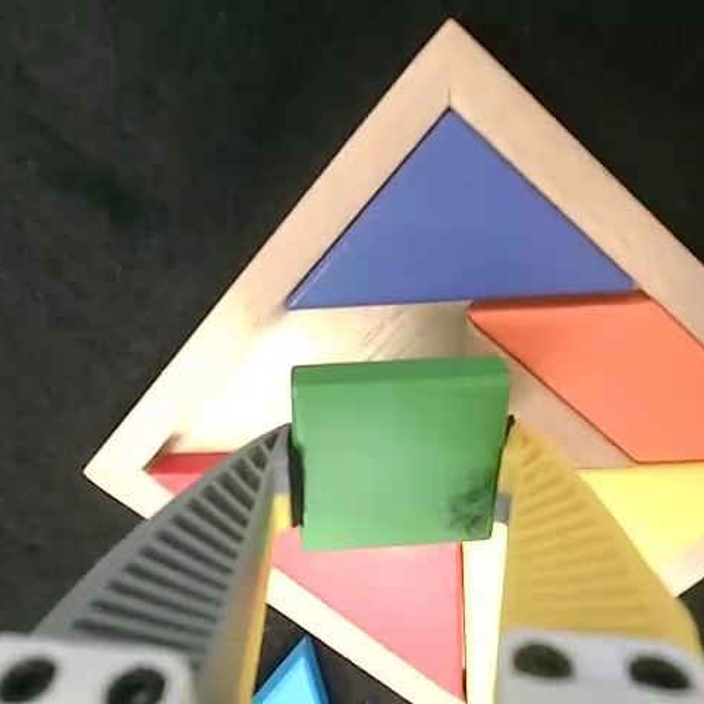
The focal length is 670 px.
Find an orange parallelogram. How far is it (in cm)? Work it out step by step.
Pixel: (632, 374)
Edge pixels: (597, 428), (683, 327)
Apparent span = sqrt((683 - 597)^2 + (428 - 327)^2) = 133 px
True span ≈ 2.6 cm
Depth = focal length * true span / apparent span = 670 * 2.6 / 133 = 13.1 cm
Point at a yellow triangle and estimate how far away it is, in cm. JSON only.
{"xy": [676, 497], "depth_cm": 14.3}
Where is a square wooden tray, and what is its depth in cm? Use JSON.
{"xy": [321, 220], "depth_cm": 12.4}
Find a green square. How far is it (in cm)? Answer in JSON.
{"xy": [399, 497], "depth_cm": 12.1}
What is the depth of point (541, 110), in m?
0.114
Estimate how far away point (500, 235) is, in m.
0.123
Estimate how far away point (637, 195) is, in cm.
12.3
